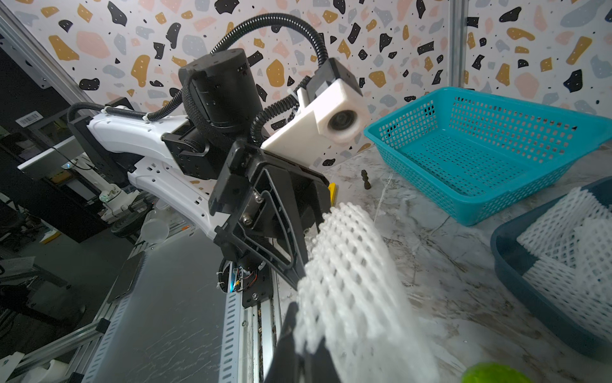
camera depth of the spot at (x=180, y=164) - 11 inches
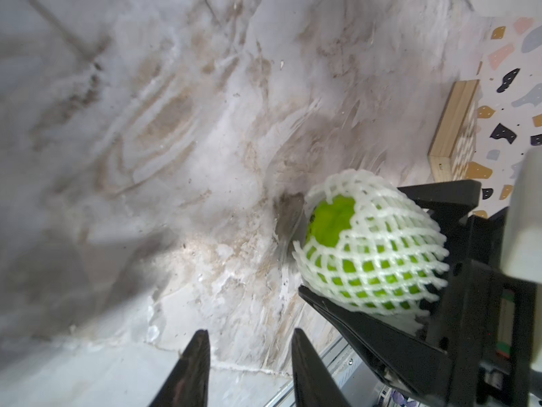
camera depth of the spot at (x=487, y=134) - 22 inches
